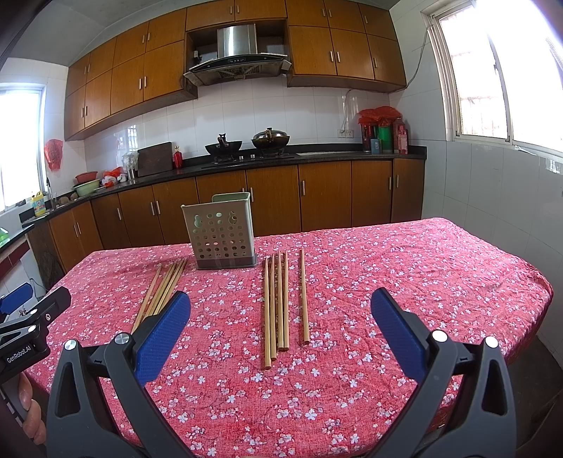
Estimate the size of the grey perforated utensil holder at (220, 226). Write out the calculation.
Physical span ≈ 15.5 cm
Edge pixels: (215, 195), (222, 268)
Apparent span = √((222 − 215)² + (268 − 195)²) = 73 px
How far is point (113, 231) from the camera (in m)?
1.542
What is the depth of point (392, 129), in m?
1.730
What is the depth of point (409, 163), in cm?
155.7
